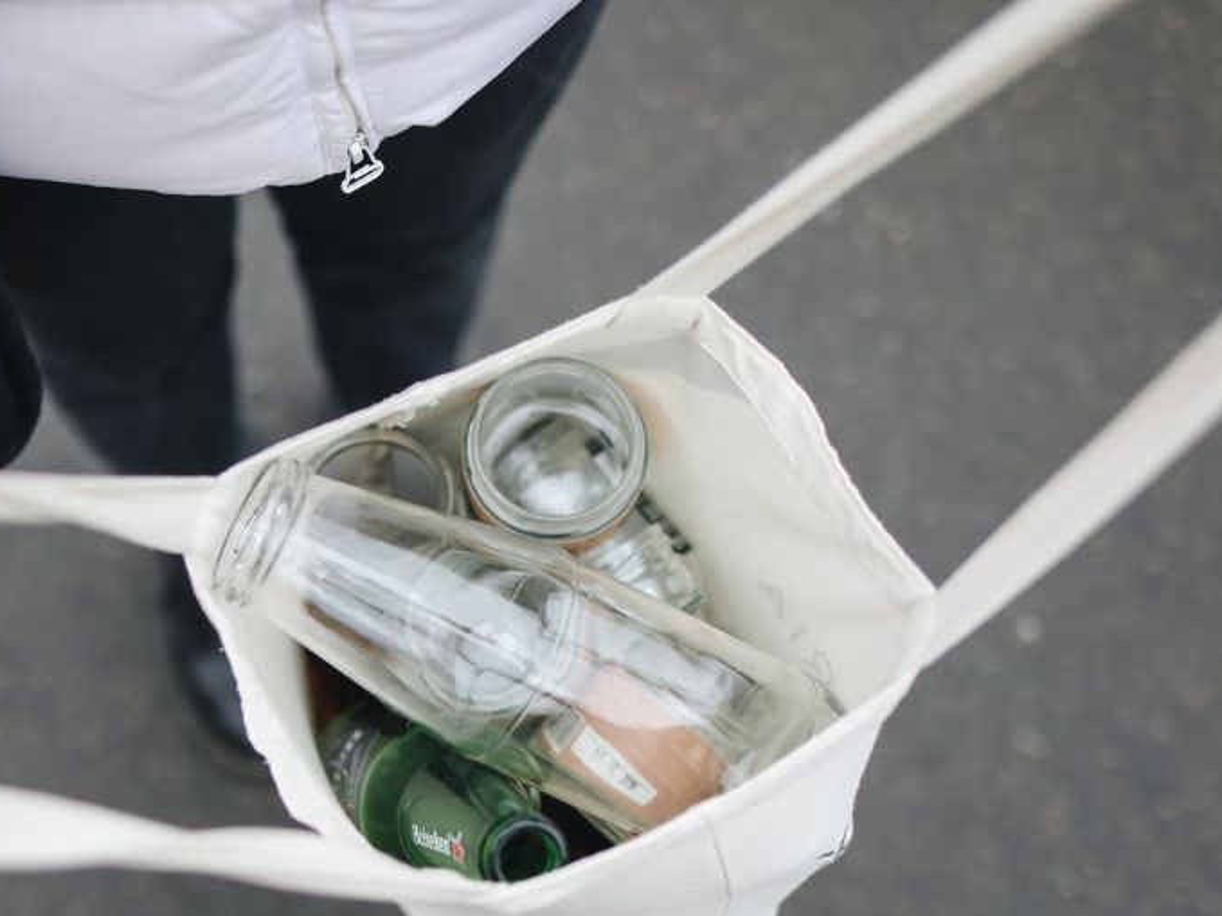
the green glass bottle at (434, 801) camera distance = 660 millimetres
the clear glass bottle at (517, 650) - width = 81 millimetres
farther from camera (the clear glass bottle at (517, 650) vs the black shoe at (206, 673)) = The black shoe
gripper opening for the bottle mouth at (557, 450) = 74 millimetres
